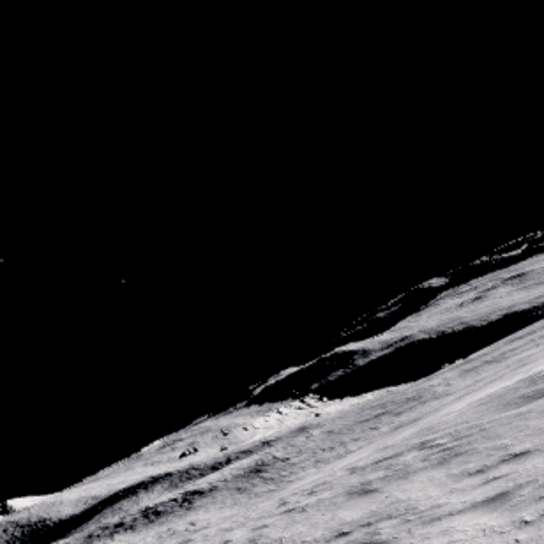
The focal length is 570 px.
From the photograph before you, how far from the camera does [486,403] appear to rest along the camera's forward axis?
17.5 metres

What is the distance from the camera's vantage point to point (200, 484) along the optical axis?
223 ft

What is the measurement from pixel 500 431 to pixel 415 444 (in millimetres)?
4851

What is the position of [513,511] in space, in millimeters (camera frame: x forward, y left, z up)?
(5011, -2319, -2312)

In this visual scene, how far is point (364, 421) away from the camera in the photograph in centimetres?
6174

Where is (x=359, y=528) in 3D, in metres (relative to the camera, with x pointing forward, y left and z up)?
(7.58, -1.27, -3.74)

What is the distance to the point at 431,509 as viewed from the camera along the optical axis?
6842 mm

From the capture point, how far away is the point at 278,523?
10.7 m

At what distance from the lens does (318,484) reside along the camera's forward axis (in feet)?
51.2

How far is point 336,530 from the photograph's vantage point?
805 centimetres

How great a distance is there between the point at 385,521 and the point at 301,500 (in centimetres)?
631

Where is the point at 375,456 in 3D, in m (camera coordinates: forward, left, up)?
(16.53, -3.19, -5.77)

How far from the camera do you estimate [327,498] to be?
11105mm

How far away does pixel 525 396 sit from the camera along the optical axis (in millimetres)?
14610
